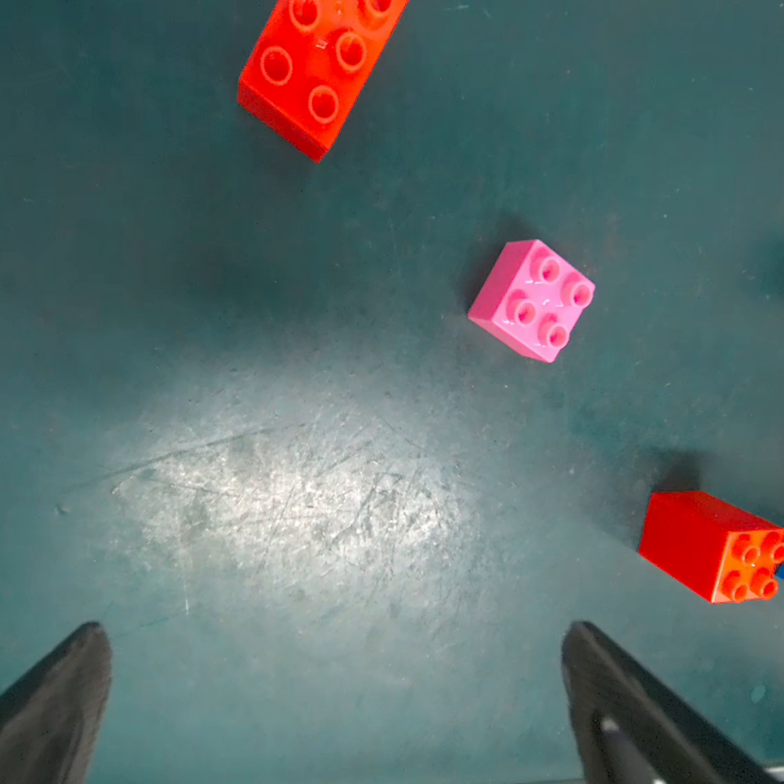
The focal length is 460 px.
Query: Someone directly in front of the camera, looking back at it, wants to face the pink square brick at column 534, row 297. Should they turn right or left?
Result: Left.
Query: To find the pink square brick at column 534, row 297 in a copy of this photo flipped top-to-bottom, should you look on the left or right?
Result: Right.
